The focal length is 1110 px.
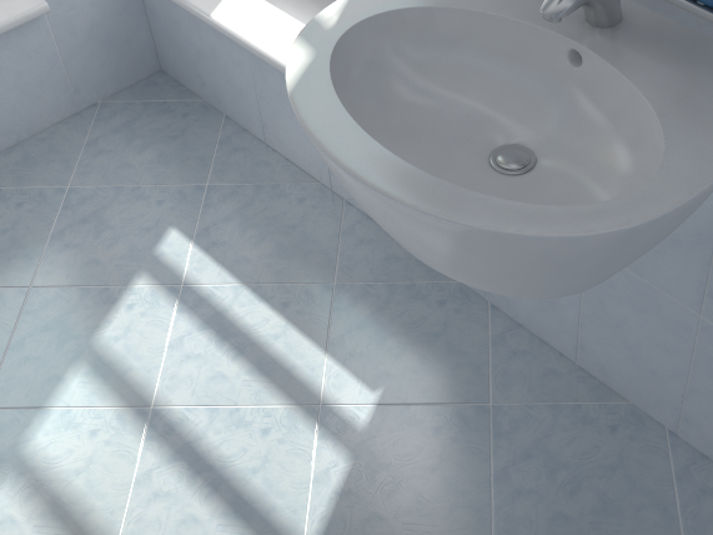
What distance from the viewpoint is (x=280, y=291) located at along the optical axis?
2.40 metres

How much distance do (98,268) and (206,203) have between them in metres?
0.29

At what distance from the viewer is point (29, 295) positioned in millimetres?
2467

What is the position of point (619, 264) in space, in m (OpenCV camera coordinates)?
(0.33, 0.00, 1.35)

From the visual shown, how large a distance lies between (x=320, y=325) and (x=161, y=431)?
39cm

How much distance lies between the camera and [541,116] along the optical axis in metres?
1.58

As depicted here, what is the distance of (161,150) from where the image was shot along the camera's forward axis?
9.14 ft

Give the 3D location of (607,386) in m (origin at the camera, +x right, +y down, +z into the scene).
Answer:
(0.49, 0.23, 2.13)

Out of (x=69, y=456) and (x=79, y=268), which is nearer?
(x=69, y=456)

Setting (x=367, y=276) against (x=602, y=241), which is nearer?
(x=602, y=241)

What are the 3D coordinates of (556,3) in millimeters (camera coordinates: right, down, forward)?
(260, -344, 1437)

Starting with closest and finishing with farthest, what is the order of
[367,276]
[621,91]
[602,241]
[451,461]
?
[602,241] < [621,91] < [451,461] < [367,276]

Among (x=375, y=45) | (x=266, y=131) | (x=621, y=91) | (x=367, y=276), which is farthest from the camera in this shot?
(x=266, y=131)

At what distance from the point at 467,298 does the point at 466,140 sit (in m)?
0.80

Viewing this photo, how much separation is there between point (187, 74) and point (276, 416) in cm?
112

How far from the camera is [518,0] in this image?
5.21 feet

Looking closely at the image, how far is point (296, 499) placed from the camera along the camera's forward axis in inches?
79.7

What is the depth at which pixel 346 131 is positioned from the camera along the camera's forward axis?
4.63 feet

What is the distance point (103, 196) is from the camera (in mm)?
2680

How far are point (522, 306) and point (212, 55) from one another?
1.04 meters

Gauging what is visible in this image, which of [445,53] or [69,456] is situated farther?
[69,456]

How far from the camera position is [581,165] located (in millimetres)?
1509

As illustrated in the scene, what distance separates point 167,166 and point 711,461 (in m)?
1.47
